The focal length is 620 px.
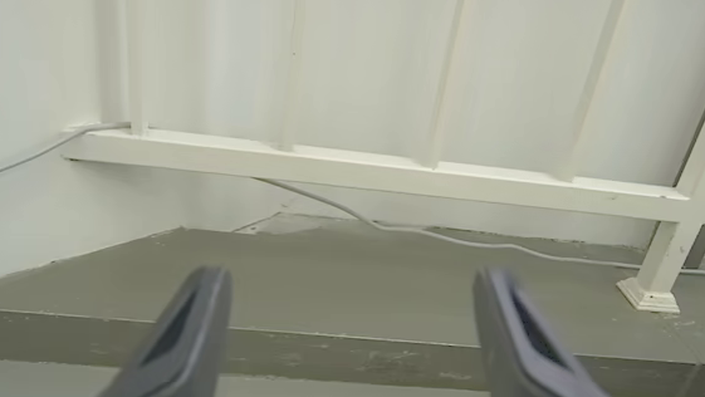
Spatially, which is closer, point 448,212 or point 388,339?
point 388,339

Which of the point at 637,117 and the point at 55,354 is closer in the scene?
the point at 55,354

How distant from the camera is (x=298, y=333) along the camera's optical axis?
2.444 ft

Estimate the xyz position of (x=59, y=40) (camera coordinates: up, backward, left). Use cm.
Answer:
(17.9, -69.7, 33.1)

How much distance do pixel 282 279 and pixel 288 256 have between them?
0.200 feet

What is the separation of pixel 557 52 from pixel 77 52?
0.677 metres

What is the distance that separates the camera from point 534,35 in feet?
3.116

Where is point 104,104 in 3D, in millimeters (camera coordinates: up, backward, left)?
(117, -768, 309)

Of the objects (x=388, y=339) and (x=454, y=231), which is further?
(x=454, y=231)

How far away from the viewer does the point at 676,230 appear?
2.887ft

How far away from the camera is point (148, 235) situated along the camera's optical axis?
89.9 cm

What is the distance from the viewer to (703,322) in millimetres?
908

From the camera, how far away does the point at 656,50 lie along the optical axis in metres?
1.004

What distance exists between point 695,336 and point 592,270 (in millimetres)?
183

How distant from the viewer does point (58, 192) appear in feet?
2.512

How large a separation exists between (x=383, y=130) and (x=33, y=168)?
533 mm

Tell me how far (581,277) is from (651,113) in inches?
12.07

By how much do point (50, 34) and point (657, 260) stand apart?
0.859 metres

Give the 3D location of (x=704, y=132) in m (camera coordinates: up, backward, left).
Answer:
(0.088, -0.848, -0.473)

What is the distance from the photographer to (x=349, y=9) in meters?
0.948

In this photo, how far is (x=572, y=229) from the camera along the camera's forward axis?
1072 millimetres
